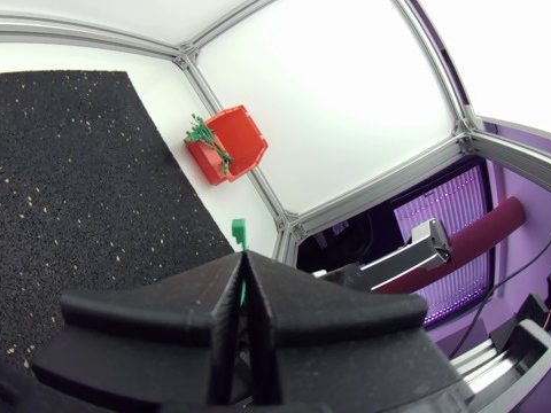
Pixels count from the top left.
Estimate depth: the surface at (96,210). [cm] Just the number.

27.2

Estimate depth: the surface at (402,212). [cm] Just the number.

259.2

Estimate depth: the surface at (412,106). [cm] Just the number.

73.5

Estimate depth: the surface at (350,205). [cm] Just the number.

85.7

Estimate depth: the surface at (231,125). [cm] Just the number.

71.1

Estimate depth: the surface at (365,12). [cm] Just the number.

62.8

